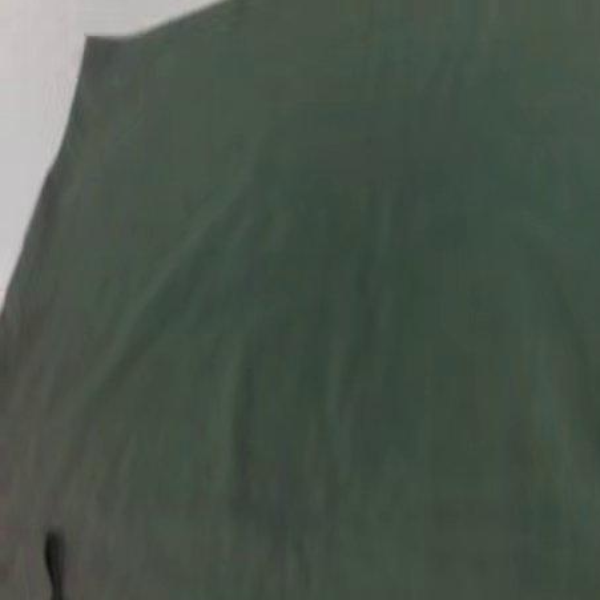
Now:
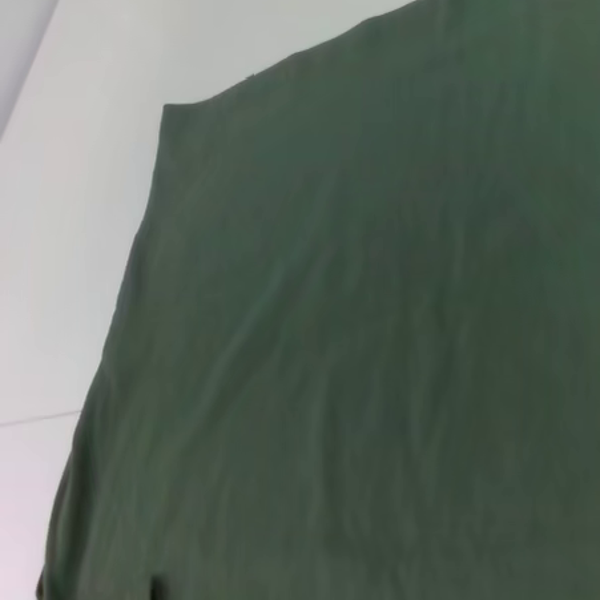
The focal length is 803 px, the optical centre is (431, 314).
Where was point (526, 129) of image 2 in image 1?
[463, 108]
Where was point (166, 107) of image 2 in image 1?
[89, 38]
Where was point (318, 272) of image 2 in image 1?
[241, 231]
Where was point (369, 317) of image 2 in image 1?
[290, 283]
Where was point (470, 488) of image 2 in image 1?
[379, 464]
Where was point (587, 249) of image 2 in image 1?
[512, 237]
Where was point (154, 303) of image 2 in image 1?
[65, 247]
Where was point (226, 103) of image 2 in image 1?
[155, 41]
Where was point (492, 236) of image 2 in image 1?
[421, 213]
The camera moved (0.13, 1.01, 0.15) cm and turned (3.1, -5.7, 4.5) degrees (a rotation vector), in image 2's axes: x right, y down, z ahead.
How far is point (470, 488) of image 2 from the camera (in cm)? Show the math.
Same point in image 1: (379, 464)
Lens distortion: small
Without the rotation = (379, 464) rotated by (-3.1, 5.7, -4.5) degrees = (473, 510)
Parallax in y = 510 - 488 = 22 px
Pixels from centre = 510 - 314 = 196 px
Depth = (focal length × move down - pixels from centre × move ahead) / parallax = (803 × 1.01 - 196 × 0.15) / 22 = (811.03 - 29.4) / 22 = 781.63 / 22 = 35.5 cm
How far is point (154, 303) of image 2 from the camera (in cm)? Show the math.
Same point in image 1: (65, 247)
Lens distortion: small
Without the rotation = (65, 247) rotated by (-3.1, 5.7, -4.5) degrees = (156, 317)
Parallax in y = 317 - 303 = 14 px
Pixels from centre = 317 - 314 = 3 px
Depth = (focal length × move down - pixels from centre × move ahead) / parallax = (803 × 1.01 - 3 × 0.15) / 14 = (811.03 - 0.45) / 14 = 810.58 / 14 = 57.9 cm
